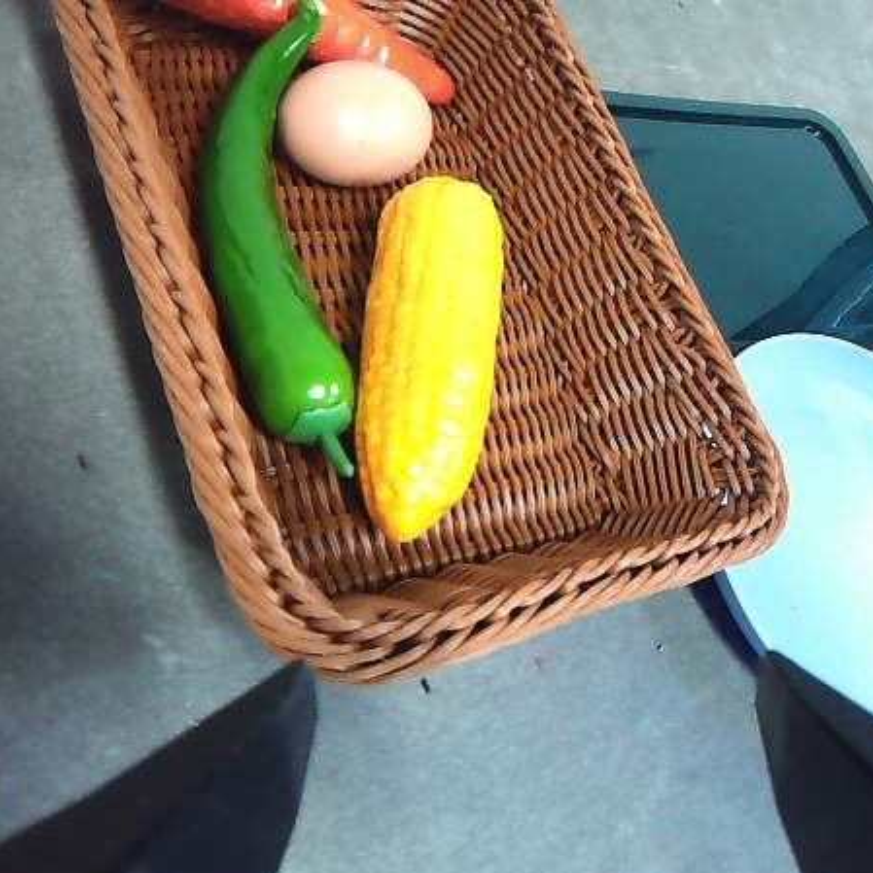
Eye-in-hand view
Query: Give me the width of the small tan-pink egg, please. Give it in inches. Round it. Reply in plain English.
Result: 2 in or so.
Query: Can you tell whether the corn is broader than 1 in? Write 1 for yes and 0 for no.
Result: 1
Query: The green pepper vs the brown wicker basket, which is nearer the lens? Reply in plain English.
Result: The closer one is the green pepper.
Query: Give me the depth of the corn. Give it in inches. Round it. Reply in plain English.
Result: Its depth is about 11 in.
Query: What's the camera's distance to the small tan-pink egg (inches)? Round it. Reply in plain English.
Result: The camera is 13 in from the small tan-pink egg.
